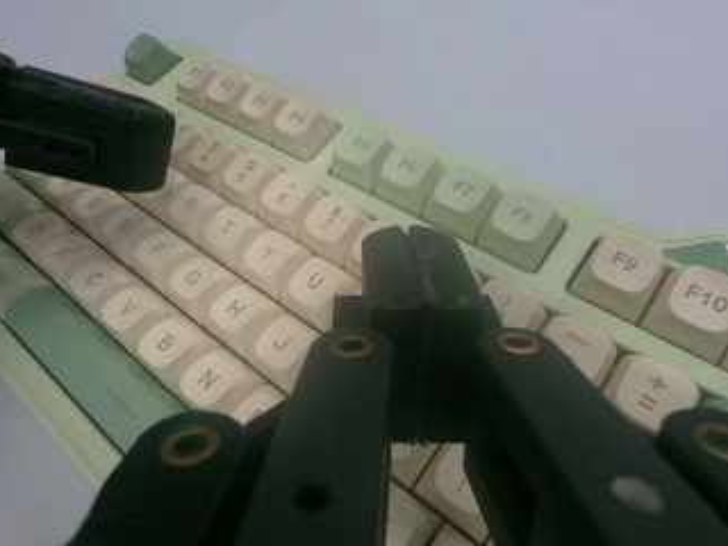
<question>Tell me the distance between the spot at pixel (42, 92) and the spot at pixel (626, 294). Measure in cm.</question>
<answer>Just about 15.4 centimetres.</answer>
<question>depth check: the spot at pixel (422, 503) beyond the spot at pixel (67, 303)?</question>
<answer>No</answer>
<question>Estimate the camera's range to the spot at pixel (522, 253). Measure in cm.</question>
<answer>Depth: 13.3 centimetres.</answer>
<question>Distance of the spot at pixel (153, 167) from the lens? Measure in cm.</question>
<answer>It's 14.1 centimetres away.</answer>
<question>What's the distance between the spot at pixel (522, 253) and the spot at pixel (153, 167)? Measure in cm.</question>
<answer>10.6 centimetres or so.</answer>
<question>How far into the scene is the spot at pixel (42, 92), counting from the camera? Measure in cm.</question>
<answer>Maybe 12.6 centimetres.</answer>
